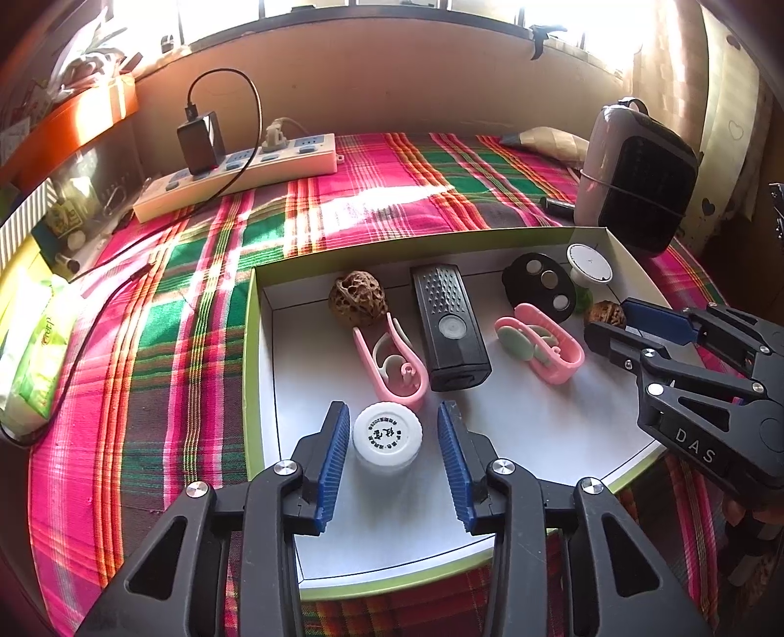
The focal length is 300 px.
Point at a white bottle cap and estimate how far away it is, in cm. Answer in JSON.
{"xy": [387, 432], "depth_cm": 11.0}
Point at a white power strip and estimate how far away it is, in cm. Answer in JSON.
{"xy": [311, 156], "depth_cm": 26.1}
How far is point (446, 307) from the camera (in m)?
0.141
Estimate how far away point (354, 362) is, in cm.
14.9
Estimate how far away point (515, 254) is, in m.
0.178
